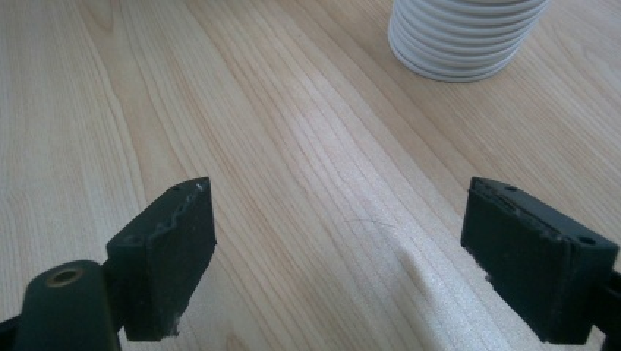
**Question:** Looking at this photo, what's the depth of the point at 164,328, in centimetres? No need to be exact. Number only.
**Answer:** 7

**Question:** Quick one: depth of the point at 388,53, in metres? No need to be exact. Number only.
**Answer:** 0.19

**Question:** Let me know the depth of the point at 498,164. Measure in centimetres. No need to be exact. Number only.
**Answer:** 15

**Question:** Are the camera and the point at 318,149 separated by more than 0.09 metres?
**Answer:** yes

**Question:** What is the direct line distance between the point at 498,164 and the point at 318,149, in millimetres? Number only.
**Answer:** 86

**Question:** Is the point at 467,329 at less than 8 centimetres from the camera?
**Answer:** no

